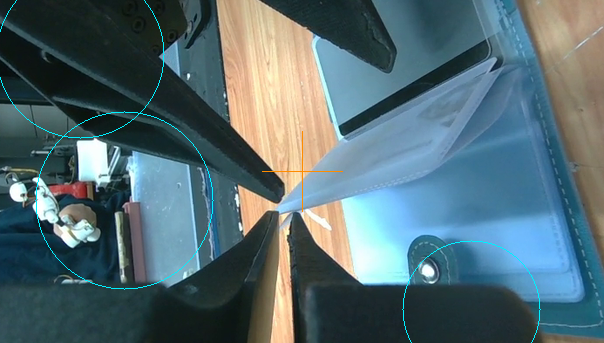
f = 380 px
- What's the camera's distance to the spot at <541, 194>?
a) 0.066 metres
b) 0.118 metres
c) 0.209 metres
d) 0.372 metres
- b
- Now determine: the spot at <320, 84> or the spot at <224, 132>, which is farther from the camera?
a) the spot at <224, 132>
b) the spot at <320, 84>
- b
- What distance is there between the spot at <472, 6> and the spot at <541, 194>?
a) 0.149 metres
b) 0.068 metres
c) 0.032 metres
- b
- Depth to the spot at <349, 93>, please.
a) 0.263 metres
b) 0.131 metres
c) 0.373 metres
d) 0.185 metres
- d
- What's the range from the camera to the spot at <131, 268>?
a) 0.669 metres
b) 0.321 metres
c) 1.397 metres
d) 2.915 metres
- a
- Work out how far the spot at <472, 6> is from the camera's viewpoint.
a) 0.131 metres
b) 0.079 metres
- a
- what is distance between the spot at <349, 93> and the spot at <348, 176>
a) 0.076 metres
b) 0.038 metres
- a
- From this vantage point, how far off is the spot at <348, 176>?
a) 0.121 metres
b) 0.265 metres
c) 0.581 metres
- a
